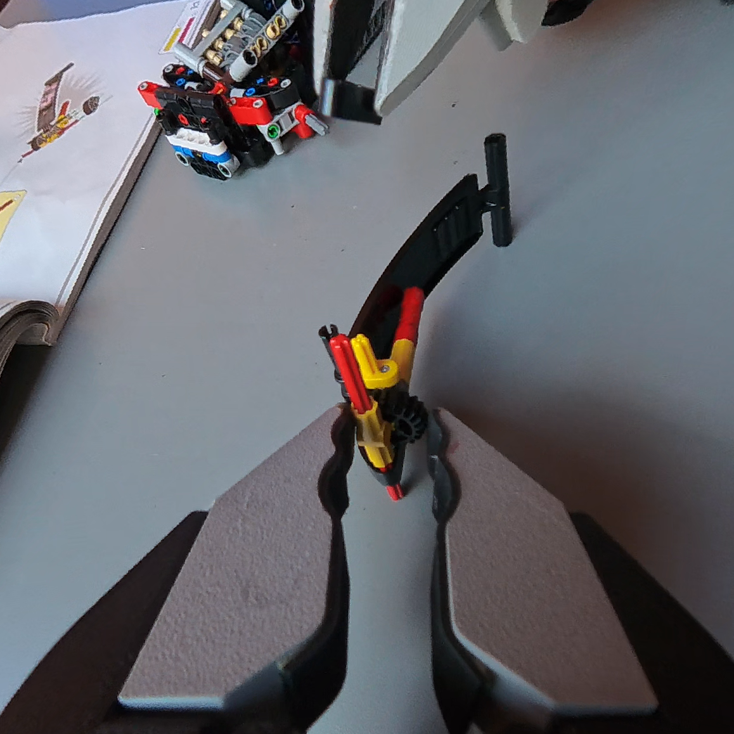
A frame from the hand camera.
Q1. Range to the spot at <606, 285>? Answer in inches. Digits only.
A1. 7.4

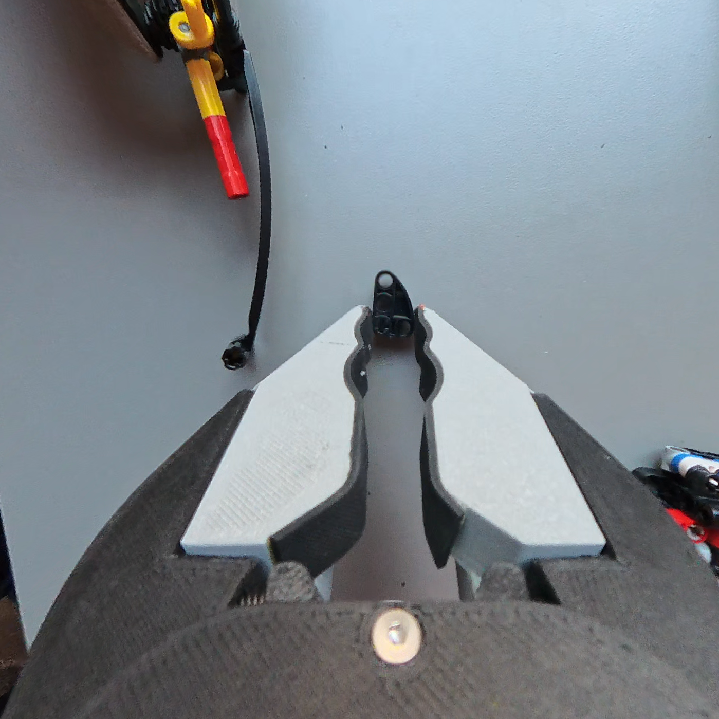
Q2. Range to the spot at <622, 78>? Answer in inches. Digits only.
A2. 5.5

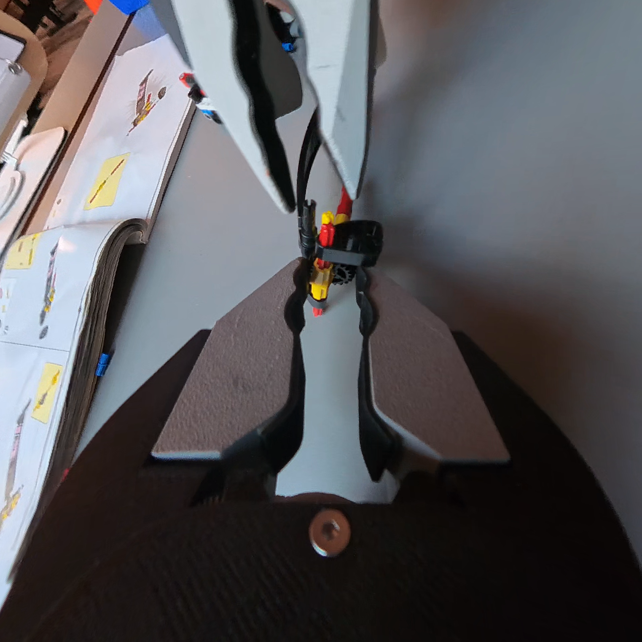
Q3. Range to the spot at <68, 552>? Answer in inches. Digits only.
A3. 2.2

